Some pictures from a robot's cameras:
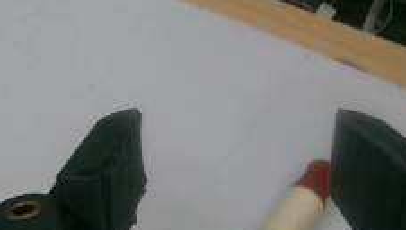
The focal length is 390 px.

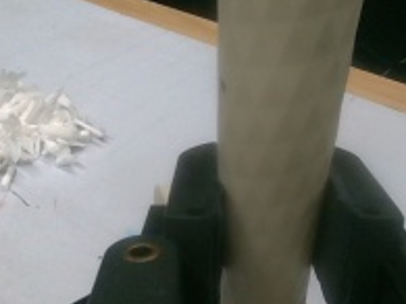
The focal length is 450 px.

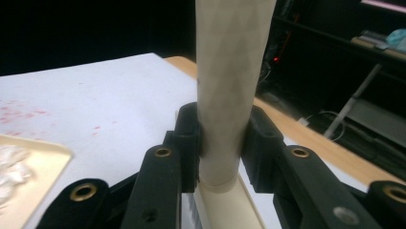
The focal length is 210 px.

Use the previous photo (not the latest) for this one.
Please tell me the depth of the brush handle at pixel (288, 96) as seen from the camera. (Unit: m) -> roughly 0.073 m
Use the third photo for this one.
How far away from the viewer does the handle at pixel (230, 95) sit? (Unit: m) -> roughly 0.075 m
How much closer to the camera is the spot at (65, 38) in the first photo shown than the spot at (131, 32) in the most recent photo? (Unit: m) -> 0.762 m
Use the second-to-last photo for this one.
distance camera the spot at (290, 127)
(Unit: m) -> roughly 0.076 m
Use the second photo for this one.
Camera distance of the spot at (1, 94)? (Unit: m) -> roughly 0.400 m
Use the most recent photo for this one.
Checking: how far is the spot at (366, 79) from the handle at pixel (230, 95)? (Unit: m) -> roughly 1.522 m
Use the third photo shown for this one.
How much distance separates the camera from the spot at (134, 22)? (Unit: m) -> roughly 1.090 m
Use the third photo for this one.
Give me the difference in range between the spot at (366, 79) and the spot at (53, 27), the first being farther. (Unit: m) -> roughly 0.398 m
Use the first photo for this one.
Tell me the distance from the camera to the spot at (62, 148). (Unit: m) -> roughly 0.258 m
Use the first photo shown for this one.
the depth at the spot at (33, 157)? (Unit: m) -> roughly 0.251 m
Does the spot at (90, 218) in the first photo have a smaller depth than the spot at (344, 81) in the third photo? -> yes
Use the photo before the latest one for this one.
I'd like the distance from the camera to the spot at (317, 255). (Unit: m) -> roughly 0.094 m
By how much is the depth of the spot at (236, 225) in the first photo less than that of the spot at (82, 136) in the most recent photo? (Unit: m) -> 0.039 m
